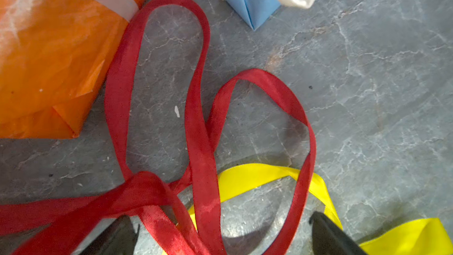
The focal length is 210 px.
From the tips of the fingers, how far forward along the approach axis is the small orange paper-wrapped box at column 23, row 45?
Options: 28 mm | 14 mm
=> 28 mm
For alignment with the small orange paper-wrapped box at column 23, row 45, how much vertical motion in the tool frame does the gripper need?
Options: 69 mm up | 69 mm down
=> 69 mm up
What's the left-right separation from the fingertips to the small orange paper-wrapped box at column 23, row 45?
Options: 86 mm right | 86 mm left
=> 86 mm left
